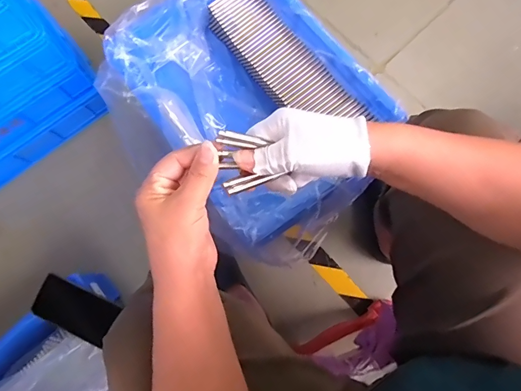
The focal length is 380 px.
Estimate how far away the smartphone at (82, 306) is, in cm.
69.3
